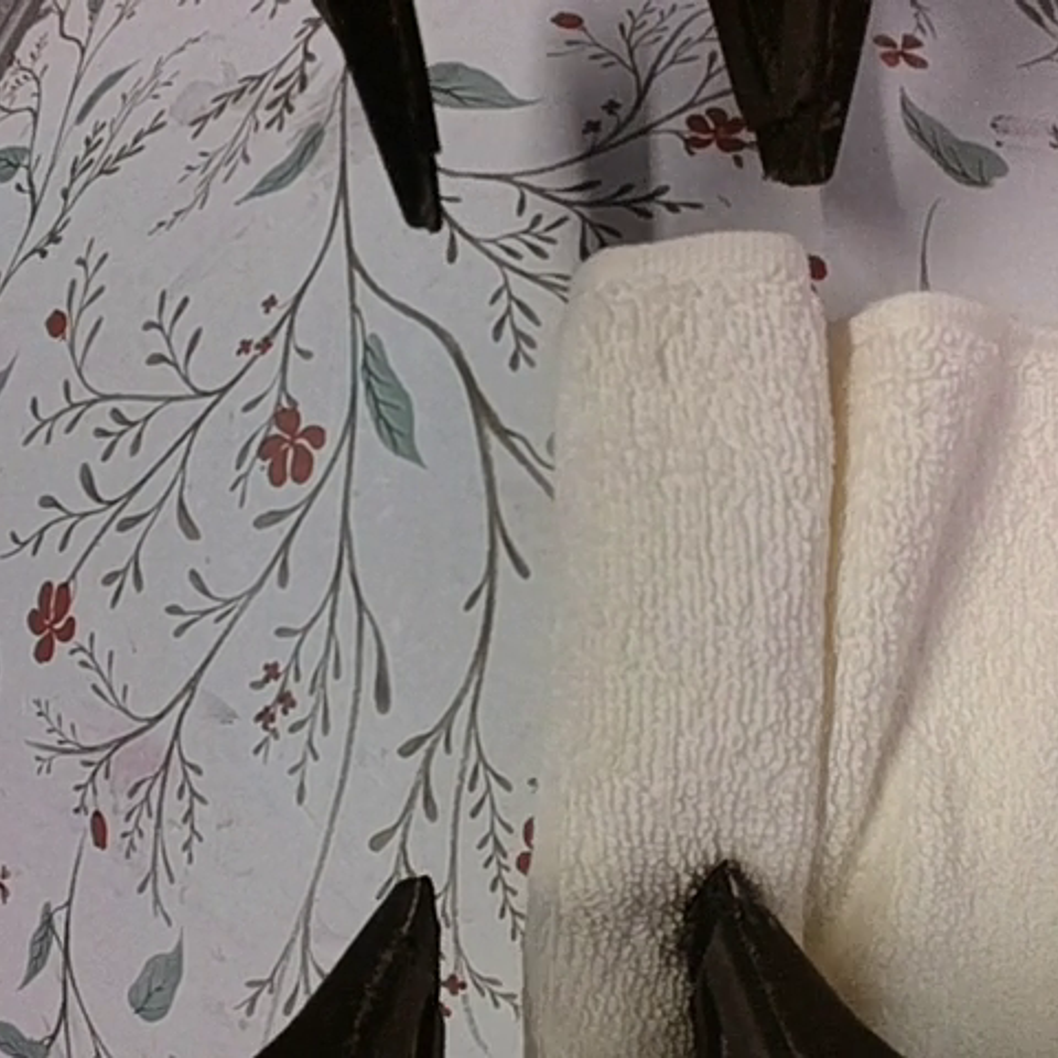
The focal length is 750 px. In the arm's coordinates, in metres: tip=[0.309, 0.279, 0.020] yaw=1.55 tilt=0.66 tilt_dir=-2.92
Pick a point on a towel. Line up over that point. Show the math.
Towel: pixel (911, 567)
Spot straight below the gripper: (568, 909)
Error right in the picture ≈ 0.046 m
Error up in the picture ≈ 0.044 m
Picture right, in the arm's axes = (cos(yaw), sin(yaw)) = (cos(1.55), sin(1.55)) = (0.021, 1.000)
Picture up, in the arm's axes = (-sin(yaw), cos(yaw)) = (-1.000, 0.021)
Move = error right × picture right + error up × picture up = 0.046 × (0.021, 1.000) + 0.044 × (-1.000, 0.021) = (-0.043, 0.047) m
New position = tip + move = (0.309, 0.279) + (-0.043, 0.047) = (0.266, 0.326) m
Distance to move = √((-0.043)² + 0.047²) = 0.064 m
Already lined up (within 0.02 m)? 0.064 ≥ 0.02, so no
